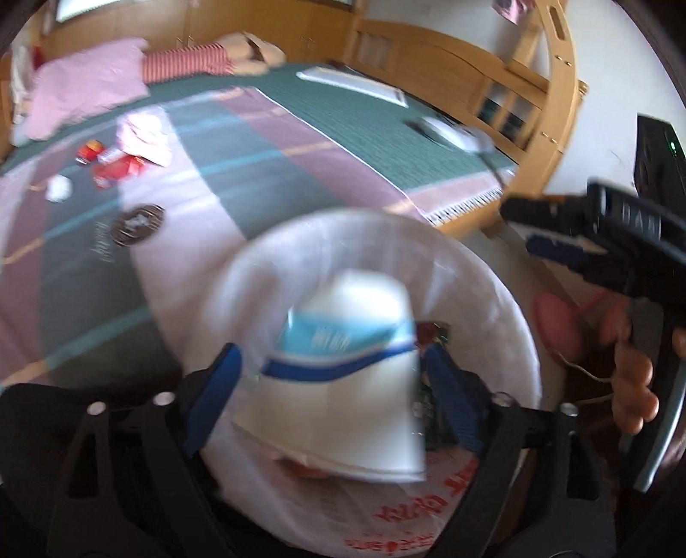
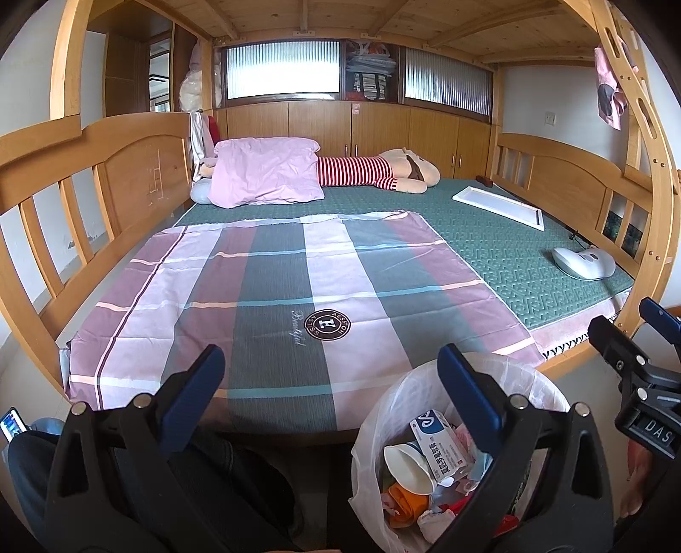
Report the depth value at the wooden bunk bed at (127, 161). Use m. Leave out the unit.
0.600

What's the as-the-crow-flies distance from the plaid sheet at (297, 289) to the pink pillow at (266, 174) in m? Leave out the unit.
0.713

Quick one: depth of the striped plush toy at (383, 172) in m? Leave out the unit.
1.270

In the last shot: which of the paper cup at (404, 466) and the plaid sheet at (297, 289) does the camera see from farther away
plaid sheet

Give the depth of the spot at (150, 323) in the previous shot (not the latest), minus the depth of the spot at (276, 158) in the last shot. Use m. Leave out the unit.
-0.914

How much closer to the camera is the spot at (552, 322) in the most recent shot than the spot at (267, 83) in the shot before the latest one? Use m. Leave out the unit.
0.347

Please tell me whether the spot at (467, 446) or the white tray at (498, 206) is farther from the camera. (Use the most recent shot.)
white tray at (498, 206)

